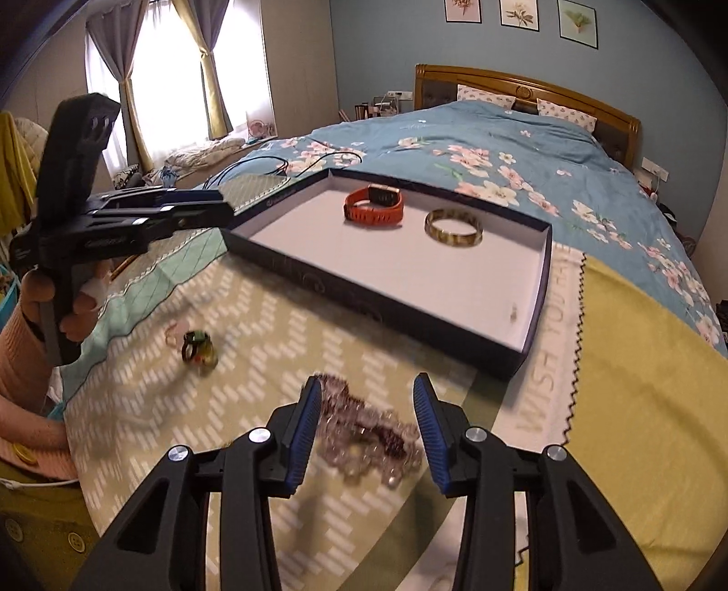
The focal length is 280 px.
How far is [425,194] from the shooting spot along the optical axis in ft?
0.991

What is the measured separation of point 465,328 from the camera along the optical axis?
151 millimetres

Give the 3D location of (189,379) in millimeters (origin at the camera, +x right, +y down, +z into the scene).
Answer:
(-129, 47, 172)

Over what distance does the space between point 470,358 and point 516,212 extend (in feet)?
0.621

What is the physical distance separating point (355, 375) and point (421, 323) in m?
0.052

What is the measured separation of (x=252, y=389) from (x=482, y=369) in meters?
0.148

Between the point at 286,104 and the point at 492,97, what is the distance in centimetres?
173.8

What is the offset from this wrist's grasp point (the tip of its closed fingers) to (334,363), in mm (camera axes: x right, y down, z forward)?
(-21, -5, 49)

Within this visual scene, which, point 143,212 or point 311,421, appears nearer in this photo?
point 311,421

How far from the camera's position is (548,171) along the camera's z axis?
729 millimetres

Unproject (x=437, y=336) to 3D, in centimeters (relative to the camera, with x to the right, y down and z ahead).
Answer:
(4.5, 1.4, 16.9)

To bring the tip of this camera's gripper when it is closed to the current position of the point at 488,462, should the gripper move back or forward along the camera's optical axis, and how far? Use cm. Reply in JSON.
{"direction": "back", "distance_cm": 6.6}

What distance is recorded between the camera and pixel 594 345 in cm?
16.8

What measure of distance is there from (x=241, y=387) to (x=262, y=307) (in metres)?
0.073

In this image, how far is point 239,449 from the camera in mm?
68

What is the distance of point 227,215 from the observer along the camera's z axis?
167 millimetres

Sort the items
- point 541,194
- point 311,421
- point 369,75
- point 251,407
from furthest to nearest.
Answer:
1. point 369,75
2. point 541,194
3. point 251,407
4. point 311,421

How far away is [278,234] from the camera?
0.295 meters

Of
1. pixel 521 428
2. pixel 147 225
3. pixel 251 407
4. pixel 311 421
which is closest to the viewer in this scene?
pixel 311 421

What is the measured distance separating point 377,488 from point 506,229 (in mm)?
273

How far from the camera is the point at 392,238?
27.0cm

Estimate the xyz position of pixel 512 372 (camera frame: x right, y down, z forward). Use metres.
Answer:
(0.088, 0.034, 0.149)

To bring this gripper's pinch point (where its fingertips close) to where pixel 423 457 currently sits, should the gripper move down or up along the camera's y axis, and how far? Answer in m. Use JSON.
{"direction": "down", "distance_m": 0.039}

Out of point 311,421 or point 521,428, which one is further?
point 521,428

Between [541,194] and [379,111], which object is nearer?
[541,194]

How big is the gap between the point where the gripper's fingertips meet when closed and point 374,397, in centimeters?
3.4

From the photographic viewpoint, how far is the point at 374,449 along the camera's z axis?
0.454ft
